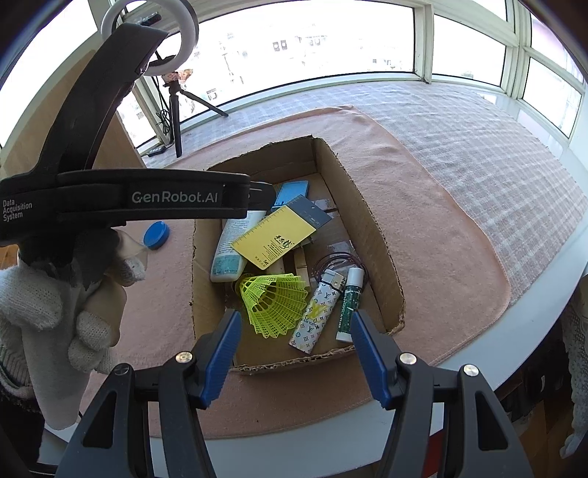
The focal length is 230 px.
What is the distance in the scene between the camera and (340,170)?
0.235 metres

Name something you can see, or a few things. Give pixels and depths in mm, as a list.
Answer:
- green tube (351, 302): 196 mm
- neon shuttlecock (274, 302): 194 mm
- patterned lighter (318, 313): 201 mm

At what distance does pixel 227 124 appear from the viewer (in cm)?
48.9

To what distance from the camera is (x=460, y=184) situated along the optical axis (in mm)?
277

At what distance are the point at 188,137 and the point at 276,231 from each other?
0.487 meters

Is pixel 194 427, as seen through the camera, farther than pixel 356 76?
No

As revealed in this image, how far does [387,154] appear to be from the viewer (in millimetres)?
324

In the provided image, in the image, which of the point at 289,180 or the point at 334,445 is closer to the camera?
the point at 334,445

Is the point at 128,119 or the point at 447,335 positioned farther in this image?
the point at 128,119

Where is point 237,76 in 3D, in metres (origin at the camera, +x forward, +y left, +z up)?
(0.479, 0.161, 0.506)

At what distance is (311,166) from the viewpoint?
308 mm

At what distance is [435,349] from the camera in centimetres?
17.9

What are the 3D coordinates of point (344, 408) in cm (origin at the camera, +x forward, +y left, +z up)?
(17.0, -4.5, -13.8)

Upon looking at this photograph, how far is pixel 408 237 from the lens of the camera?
246mm

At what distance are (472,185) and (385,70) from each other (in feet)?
1.910

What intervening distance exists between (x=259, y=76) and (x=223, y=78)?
10.4cm

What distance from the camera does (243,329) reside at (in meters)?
0.220

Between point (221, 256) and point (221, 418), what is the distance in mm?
170
